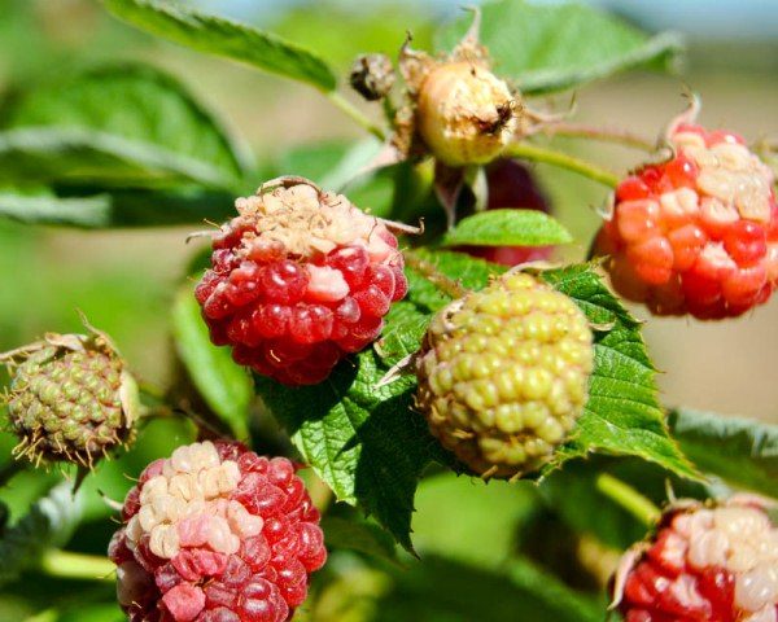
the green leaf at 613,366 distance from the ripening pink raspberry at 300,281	0.031 m
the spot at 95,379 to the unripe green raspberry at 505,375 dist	0.044 m
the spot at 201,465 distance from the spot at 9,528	0.039 m
